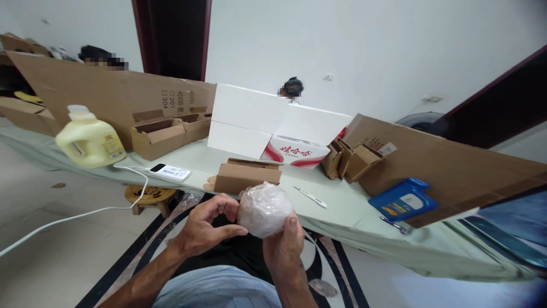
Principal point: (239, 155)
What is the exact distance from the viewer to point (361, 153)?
73.0 cm

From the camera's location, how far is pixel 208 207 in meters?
0.220

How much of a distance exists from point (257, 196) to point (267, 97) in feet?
1.952

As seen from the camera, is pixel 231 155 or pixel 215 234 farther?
pixel 231 155

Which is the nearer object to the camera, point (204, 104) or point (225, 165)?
point (225, 165)

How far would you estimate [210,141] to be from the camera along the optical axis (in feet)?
2.664

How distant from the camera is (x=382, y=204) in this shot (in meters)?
0.615

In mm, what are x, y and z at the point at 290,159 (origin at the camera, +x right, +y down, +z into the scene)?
(312, 33, 816)

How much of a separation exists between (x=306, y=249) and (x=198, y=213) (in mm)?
1029

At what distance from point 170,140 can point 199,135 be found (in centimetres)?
26.9

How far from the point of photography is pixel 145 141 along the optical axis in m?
0.538

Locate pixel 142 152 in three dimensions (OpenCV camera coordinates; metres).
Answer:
(-0.432, -0.016, 0.598)

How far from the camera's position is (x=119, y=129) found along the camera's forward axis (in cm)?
59.7

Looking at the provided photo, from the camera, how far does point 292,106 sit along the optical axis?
0.657 metres

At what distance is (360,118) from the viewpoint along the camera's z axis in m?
1.005

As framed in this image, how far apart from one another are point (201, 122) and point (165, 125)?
190mm

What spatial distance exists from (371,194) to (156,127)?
1.165 m

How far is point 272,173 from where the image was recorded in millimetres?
442

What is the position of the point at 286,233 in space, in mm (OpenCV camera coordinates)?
(76, 171, 220)

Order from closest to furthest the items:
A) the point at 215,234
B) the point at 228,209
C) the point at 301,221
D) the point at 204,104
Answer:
the point at 215,234, the point at 228,209, the point at 301,221, the point at 204,104

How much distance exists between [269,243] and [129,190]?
31.80 inches

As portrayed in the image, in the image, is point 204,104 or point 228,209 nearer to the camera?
point 228,209

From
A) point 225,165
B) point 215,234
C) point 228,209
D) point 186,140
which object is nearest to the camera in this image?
point 215,234
